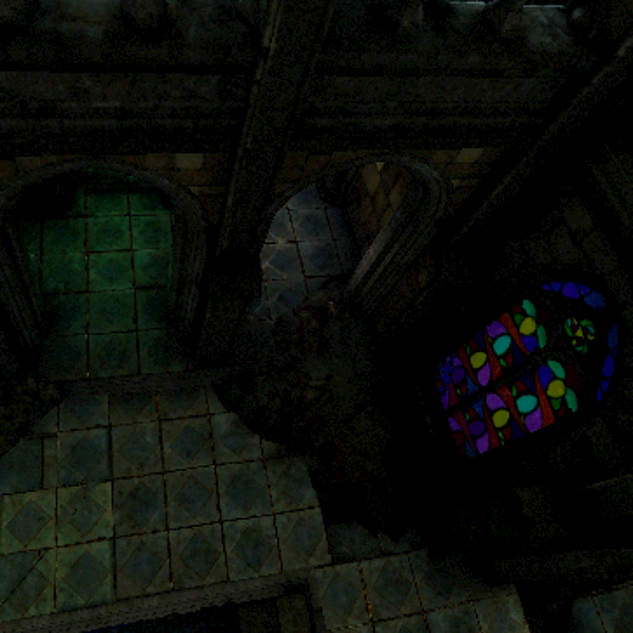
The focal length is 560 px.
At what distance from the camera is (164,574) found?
823 centimetres

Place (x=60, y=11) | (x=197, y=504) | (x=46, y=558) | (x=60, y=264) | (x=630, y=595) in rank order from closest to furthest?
(x=60, y=11) → (x=46, y=558) → (x=197, y=504) → (x=60, y=264) → (x=630, y=595)

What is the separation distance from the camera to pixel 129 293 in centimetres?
959

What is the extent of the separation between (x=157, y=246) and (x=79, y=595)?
222 inches

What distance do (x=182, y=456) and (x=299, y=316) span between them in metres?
3.16

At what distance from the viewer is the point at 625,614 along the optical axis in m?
10.5

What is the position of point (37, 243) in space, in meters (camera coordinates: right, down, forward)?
(-5.10, -1.34, 9.47)

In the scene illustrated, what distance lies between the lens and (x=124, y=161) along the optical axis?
204 inches

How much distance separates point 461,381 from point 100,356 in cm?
655

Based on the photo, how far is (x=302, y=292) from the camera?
10.6m

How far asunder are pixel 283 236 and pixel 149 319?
3155 mm

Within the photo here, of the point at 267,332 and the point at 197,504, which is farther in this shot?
the point at 267,332

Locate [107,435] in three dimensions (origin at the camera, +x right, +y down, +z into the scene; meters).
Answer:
(-3.33, 1.83, 8.68)

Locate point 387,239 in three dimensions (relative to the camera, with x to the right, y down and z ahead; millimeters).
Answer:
(1019, -1199, 8500)

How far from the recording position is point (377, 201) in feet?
33.7

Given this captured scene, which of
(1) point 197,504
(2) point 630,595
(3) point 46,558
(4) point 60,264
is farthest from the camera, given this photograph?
(2) point 630,595

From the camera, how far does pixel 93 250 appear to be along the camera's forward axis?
381 inches

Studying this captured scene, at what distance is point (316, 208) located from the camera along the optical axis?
11.5 meters

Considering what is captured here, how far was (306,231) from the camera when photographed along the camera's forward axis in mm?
11183

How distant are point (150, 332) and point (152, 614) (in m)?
4.11

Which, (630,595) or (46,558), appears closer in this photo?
(46,558)

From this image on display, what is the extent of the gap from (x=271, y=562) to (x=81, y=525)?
2841 mm

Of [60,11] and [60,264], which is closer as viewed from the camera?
[60,11]
